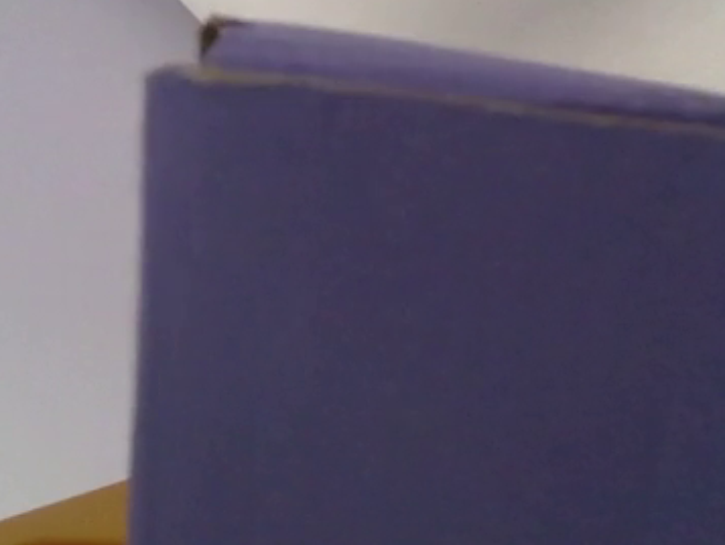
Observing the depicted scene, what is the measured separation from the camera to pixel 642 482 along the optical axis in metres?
0.050

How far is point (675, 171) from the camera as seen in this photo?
0.045 meters

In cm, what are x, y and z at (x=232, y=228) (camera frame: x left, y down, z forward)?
(0.8, -0.3, 4.8)

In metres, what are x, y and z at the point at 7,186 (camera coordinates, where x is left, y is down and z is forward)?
(0.304, -0.076, 0.715)

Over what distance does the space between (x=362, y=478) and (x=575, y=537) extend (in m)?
0.014

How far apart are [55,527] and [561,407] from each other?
0.053 m

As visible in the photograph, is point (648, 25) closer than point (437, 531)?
No

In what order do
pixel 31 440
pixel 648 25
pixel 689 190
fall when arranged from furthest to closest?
pixel 31 440
pixel 648 25
pixel 689 190

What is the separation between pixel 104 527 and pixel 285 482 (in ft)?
0.110

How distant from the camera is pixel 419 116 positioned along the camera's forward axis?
0.150ft

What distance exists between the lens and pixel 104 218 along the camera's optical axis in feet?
2.410

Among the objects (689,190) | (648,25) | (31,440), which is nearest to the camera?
(689,190)

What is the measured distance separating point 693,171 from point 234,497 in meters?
0.035

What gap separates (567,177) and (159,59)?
2.460 ft

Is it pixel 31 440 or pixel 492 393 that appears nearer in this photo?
pixel 492 393

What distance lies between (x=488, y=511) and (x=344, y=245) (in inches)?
0.77

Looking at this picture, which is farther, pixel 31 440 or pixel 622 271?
pixel 31 440

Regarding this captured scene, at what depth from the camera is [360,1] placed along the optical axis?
0.423 meters

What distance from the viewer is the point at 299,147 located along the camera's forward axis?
0.046 meters

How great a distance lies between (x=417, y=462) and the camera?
0.051 meters

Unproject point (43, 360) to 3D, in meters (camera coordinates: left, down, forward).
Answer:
(0.270, 0.074, 0.723)

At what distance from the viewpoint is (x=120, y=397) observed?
736 mm

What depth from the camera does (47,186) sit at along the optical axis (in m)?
0.723
